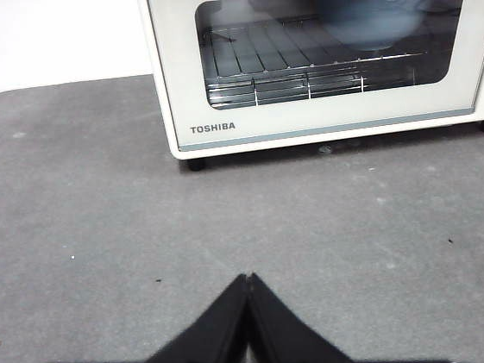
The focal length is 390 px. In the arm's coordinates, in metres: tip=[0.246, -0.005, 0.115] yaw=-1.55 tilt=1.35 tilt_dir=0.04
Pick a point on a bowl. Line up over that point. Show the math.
Bowl: pixel (370, 21)
Where the gripper would land: below the image
Error right in the image ≈ 0.106 m
Error up in the image ≈ 0.274 m
Image right, in the arm's axes = (cos(yaw), sin(yaw)) = (cos(-1.55), sin(-1.55)) = (0.021, -1.000)
Image up, in the arm's axes = (-sin(yaw), cos(yaw)) = (1.000, 0.021)
Move = error right · image right + error up · image up = 0.106 · (0.021, -1.000) + 0.274 · (1.000, 0.021) = (0.276, -0.100) m
Target = tip + move = (0.246, -0.005) + (0.276, -0.100) = (0.522, -0.105) m
Length of the move = √(0.276² + (-0.100)²) = 0.294 m
Lined up before the move (within 0.02 m)? 0.294 ≥ 0.02, so no
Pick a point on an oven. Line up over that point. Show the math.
Oven: pixel (327, 70)
Where the gripper would land: below the image
Error right in the image ≈ 0.071 m
Error up in the image ≈ 0.272 m
Image right, in the arm's axes = (cos(yaw), sin(yaw)) = (cos(-1.55), sin(-1.55)) = (0.021, -1.000)
Image up, in the arm's axes = (-sin(yaw), cos(yaw)) = (1.000, 0.021)
Move = error right · image right + error up · image up = 0.071 · (0.021, -1.000) + 0.272 · (1.000, 0.021) = (0.273, -0.065) m
Target = tip + move = (0.246, -0.005) + (0.273, -0.065) = (0.519, -0.070) m
Length of the move = √(0.273² + (-0.065)²) = 0.281 m
Lined up before the move (within 0.02 m)? 0.281 ≥ 0.02, so no
